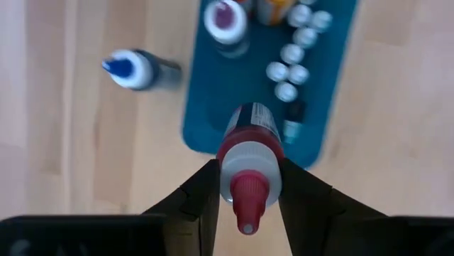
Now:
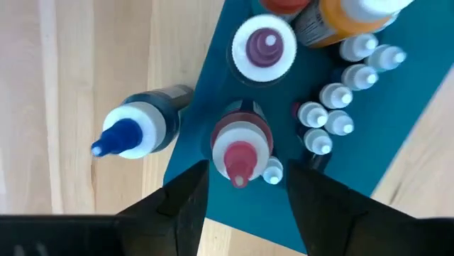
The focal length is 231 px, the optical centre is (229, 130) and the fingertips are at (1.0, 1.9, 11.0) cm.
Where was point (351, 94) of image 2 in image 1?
[302, 51]
